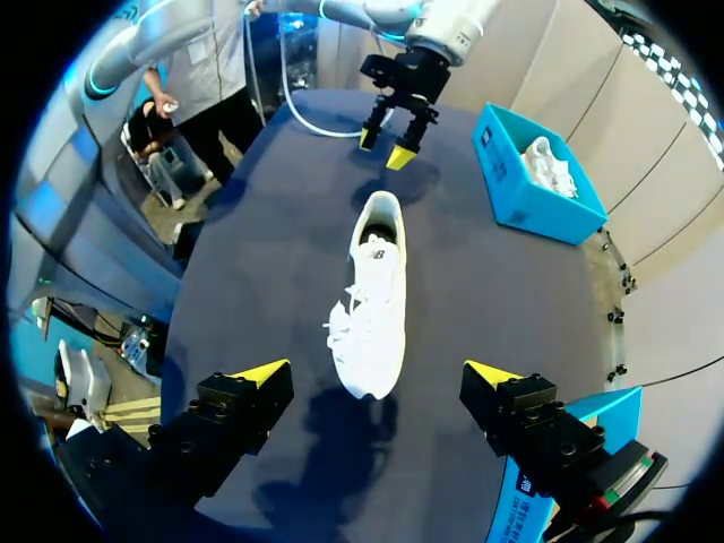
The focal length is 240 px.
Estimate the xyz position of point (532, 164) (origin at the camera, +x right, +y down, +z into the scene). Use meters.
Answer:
(0.450, -0.332, 0.533)

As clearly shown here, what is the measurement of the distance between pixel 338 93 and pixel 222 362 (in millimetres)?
909

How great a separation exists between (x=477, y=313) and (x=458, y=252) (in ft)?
0.403

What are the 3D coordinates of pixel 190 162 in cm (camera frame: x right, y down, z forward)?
(-142.3, -87.8, 122.4)

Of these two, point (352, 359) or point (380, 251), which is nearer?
point (352, 359)

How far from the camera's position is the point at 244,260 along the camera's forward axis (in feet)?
1.277

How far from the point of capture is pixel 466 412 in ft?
1.063

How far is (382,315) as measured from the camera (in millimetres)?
290

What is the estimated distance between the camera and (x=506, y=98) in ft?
3.916

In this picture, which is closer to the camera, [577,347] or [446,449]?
[446,449]

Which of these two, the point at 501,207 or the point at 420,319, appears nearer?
the point at 420,319

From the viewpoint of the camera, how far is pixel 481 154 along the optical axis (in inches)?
21.89

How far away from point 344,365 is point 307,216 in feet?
0.960

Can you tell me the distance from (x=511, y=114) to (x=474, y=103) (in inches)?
48.42

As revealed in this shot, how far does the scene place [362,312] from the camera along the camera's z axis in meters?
0.293

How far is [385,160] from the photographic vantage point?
0.526 meters

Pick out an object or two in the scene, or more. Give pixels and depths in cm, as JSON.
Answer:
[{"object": "sneaker", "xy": [379, 294], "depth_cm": 29.9}]

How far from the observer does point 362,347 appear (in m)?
0.280
